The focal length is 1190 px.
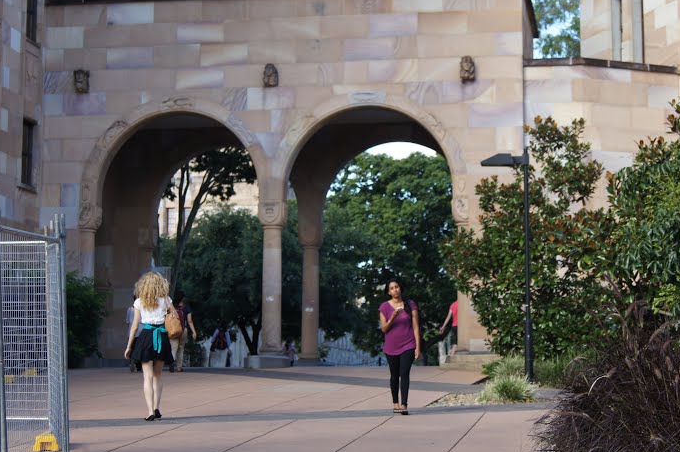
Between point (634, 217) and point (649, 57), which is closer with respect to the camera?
point (634, 217)

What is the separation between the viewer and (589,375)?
356 inches

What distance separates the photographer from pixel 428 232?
62527mm

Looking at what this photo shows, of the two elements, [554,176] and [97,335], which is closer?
[554,176]

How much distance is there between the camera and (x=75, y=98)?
3218 centimetres

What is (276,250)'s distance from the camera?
3137 centimetres

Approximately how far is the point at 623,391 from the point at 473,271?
57.0ft

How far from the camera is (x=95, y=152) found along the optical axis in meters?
31.9

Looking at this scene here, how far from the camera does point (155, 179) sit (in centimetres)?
3749

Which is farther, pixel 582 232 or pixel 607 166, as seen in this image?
pixel 607 166

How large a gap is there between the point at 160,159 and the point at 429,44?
1078cm

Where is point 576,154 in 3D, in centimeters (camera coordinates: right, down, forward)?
(537, -162, 2688)

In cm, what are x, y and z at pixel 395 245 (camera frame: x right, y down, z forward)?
(287, 101, 6153)

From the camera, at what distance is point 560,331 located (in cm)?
2336

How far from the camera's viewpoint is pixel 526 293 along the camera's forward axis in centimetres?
2257

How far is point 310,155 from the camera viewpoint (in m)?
36.9

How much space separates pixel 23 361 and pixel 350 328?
153 feet

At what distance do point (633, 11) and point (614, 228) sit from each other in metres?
17.7

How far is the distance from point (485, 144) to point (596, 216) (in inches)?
274

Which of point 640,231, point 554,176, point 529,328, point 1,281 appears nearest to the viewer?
point 1,281

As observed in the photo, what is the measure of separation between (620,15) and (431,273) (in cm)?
2369

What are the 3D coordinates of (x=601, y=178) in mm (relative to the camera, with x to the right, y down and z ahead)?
(6647, -1206, 30098)

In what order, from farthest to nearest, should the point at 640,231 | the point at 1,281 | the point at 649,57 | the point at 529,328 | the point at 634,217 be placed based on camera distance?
the point at 649,57, the point at 529,328, the point at 634,217, the point at 640,231, the point at 1,281
